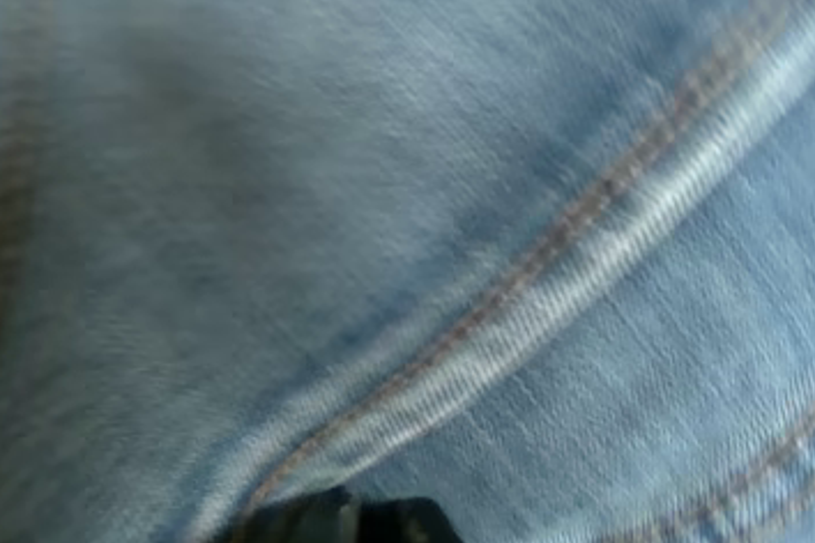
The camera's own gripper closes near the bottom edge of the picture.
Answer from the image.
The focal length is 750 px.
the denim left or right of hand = right
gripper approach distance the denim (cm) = 5.6
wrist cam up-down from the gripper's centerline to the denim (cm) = up by 2.6
